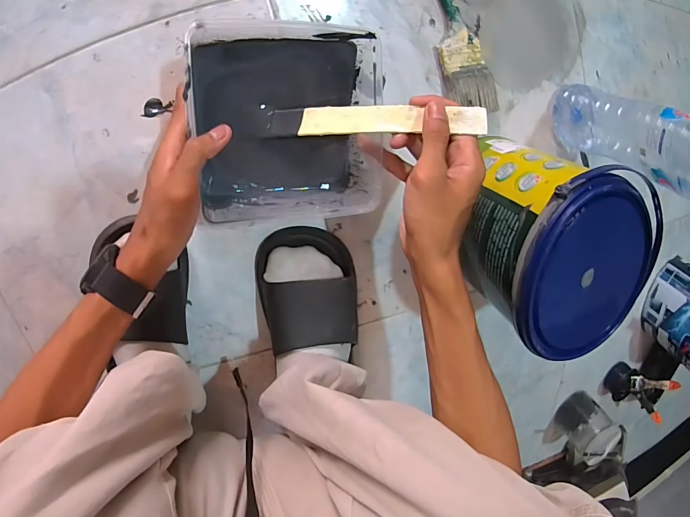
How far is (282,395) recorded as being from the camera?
1.344ft

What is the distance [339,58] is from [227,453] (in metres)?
0.38

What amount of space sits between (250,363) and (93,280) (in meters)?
0.26

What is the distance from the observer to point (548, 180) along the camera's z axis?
0.34m

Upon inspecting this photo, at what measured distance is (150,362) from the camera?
0.944 ft

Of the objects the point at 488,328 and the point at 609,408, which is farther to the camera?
the point at 609,408

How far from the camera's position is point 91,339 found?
11.15 inches

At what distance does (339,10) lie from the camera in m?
0.38

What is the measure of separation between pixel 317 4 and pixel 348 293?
308mm

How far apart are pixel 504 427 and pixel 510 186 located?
0.21m

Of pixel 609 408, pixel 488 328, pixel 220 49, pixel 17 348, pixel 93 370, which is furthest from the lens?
pixel 609 408

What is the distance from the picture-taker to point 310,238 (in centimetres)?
45.7

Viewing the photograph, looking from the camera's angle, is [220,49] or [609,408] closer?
[220,49]

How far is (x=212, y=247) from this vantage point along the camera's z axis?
0.44 meters

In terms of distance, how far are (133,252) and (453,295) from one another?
25.3 cm

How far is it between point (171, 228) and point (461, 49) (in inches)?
13.65

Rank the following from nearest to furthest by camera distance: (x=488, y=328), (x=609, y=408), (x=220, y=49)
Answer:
(x=220, y=49) → (x=488, y=328) → (x=609, y=408)

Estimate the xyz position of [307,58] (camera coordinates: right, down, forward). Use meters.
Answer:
(-0.027, -0.180, 0.354)

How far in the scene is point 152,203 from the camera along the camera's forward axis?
297mm

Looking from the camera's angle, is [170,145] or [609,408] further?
[609,408]

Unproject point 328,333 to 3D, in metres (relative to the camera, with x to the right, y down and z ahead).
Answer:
(-0.017, 0.080, 0.451)

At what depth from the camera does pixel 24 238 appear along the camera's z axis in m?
0.37

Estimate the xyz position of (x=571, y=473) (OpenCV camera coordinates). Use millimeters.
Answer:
(538, 455, 780)
